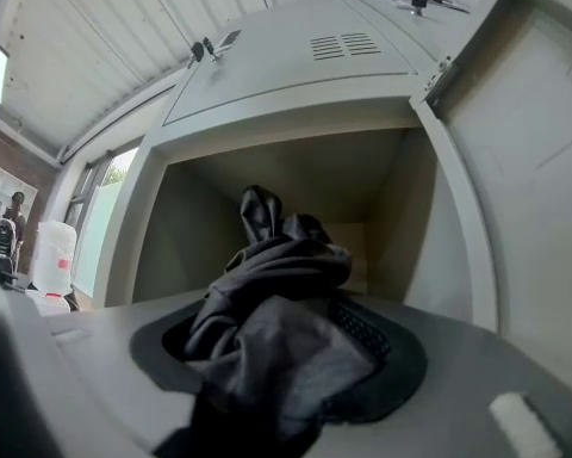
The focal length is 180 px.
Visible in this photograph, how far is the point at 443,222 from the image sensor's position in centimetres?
11.6

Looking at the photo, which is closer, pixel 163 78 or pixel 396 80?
pixel 396 80

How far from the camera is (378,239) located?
32.7 centimetres

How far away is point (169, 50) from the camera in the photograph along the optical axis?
91.5cm

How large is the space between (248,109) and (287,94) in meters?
0.034

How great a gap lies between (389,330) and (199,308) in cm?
8.9

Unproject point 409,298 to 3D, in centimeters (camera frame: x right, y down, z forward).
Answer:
(14.3, 8.5, 18.7)

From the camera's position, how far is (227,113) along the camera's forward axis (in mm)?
130

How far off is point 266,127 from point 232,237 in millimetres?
236

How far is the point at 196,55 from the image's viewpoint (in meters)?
0.144

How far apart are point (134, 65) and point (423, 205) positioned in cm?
234.9

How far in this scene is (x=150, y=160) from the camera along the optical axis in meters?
0.150

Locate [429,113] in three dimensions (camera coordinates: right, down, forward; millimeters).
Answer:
(90, -66, 80)

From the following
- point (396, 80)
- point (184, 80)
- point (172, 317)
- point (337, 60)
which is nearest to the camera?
point (172, 317)

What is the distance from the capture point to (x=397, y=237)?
0.224m

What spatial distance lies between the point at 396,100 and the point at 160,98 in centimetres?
188.7

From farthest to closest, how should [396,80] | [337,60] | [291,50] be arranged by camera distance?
[291,50]
[337,60]
[396,80]

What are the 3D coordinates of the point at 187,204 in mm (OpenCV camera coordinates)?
(-123, -28, 205)

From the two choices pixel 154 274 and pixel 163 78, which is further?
pixel 163 78

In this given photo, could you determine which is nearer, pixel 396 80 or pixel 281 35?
pixel 396 80

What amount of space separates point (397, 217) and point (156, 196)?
288 mm

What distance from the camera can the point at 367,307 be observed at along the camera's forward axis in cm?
8.8

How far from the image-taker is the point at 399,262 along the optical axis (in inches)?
8.66
